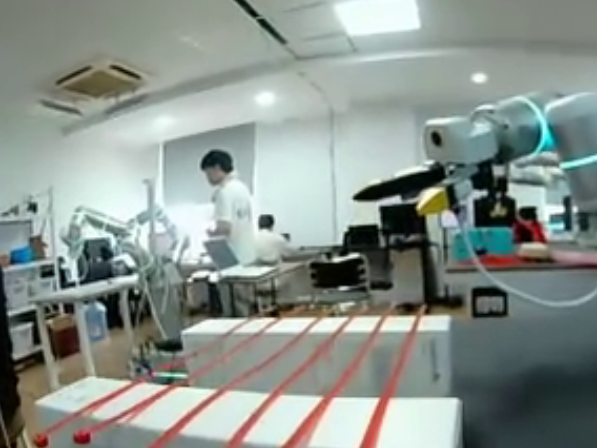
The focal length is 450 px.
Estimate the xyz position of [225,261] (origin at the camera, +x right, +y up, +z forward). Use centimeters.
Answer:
(-45.9, -22.2, 276.8)

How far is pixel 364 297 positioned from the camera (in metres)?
2.486

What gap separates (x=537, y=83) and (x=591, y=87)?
2.113ft

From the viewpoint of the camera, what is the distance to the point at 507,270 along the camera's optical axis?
1.722 metres

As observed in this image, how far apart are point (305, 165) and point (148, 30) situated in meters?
3.033

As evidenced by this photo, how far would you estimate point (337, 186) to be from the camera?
5.589 meters

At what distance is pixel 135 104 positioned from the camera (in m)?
4.553

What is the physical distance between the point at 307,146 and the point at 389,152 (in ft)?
3.515

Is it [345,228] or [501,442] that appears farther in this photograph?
[345,228]

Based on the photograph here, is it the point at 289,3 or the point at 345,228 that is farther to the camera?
the point at 345,228

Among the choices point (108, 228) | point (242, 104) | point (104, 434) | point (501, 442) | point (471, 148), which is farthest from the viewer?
point (242, 104)

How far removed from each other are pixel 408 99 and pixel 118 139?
151.42 inches

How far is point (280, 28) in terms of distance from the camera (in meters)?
3.415

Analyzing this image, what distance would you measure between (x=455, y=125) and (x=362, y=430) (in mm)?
481

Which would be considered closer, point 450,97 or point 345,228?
point 450,97

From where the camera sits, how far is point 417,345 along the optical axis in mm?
374

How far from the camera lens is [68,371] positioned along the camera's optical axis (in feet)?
11.532

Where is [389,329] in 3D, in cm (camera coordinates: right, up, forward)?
(8.1, -9.4, 38.6)

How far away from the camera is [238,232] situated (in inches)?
135.11

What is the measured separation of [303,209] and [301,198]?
0.139 m

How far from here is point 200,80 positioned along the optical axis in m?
4.393

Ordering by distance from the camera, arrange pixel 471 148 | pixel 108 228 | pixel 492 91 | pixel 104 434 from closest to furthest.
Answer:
pixel 104 434
pixel 471 148
pixel 108 228
pixel 492 91

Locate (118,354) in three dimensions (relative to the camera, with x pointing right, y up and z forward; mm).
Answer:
(-1861, -1175, 4072)
